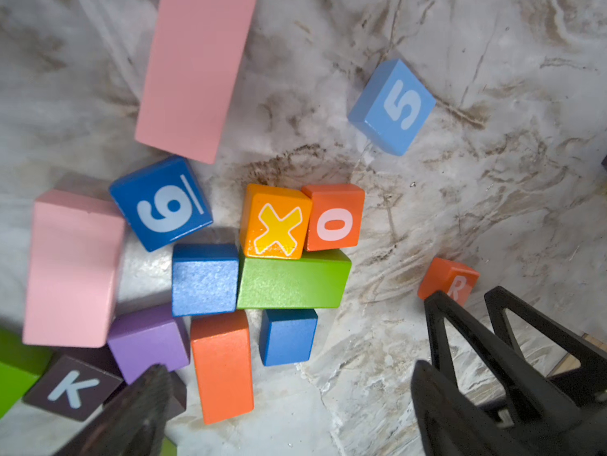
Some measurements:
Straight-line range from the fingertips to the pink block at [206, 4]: 12.2 cm.
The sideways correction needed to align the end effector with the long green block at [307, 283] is 0.9 cm to the right.
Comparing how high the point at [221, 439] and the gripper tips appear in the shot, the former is lower.
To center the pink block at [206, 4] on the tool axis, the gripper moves 2.8 cm to the left and 10.7 cm up.
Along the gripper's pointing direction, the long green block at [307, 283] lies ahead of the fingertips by 5.2 cm.
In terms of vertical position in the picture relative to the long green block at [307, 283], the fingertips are further down.
